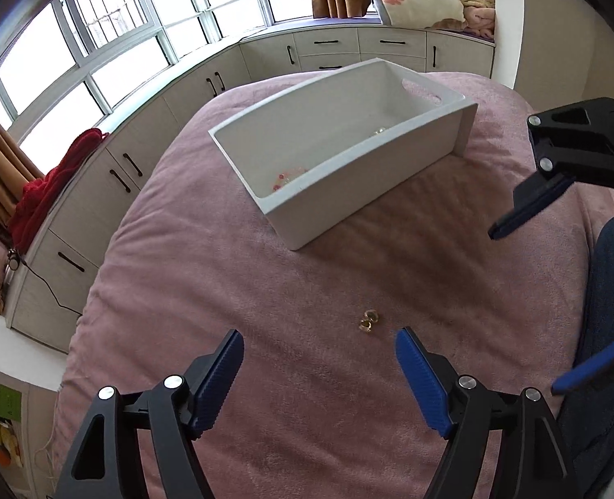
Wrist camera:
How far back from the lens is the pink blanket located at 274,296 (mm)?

The depth is 256 millimeters.

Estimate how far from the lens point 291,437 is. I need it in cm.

Estimated at 18.2 centimeters.

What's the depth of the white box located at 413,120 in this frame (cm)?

The white box located at 413,120 sits about 21.2 centimeters away.

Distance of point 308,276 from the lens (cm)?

Maybe 26.0 centimeters.

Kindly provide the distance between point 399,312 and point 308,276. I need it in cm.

Roughly 9.9 centimeters in a straight line.

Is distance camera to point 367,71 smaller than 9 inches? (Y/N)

N

